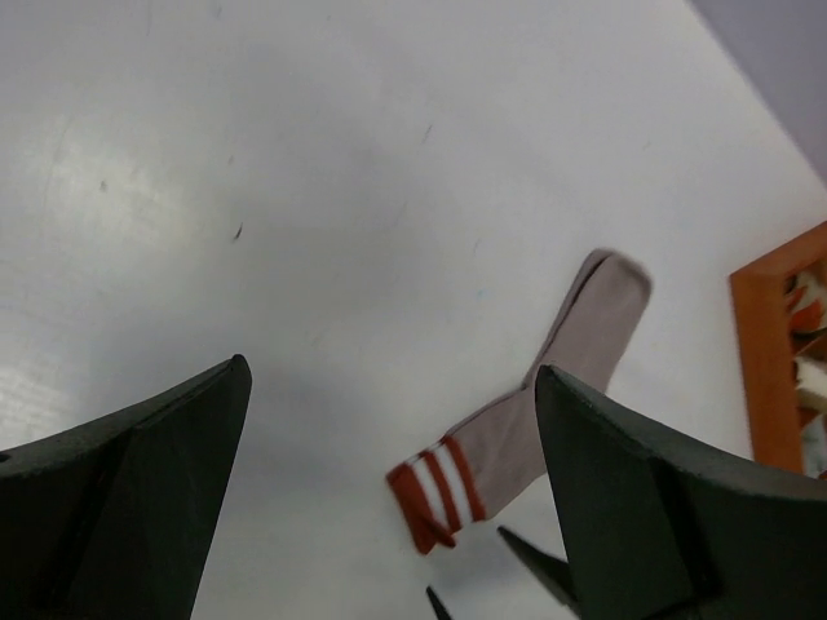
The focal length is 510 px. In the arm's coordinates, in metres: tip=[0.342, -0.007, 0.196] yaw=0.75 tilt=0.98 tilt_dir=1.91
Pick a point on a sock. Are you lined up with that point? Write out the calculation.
Sock: at (463, 478)
Where the gripper would land if lowered vertically: (256, 339)
Error right in the image ≈ 0.152 m
Error up in the image ≈ -0.108 m
Image right, in the arm's axes = (cos(yaw), sin(yaw)) = (cos(0.75), sin(0.75)) = (0.732, 0.682)
Image up, in the arm's axes = (-sin(yaw), cos(yaw)) = (-0.682, 0.732)
Move = error right × image right + error up × image up = 0.152 × (0.732, 0.682) + (-0.108) × (-0.682, 0.732) = (0.185, 0.025) m
New position = tip + move = (0.342, -0.007) + (0.185, 0.025) = (0.527, 0.018) m
Distance to move = √(0.185² + 0.025²) = 0.187 m
Lined up (within 0.02 m)? 0.187 ≥ 0.02, so no
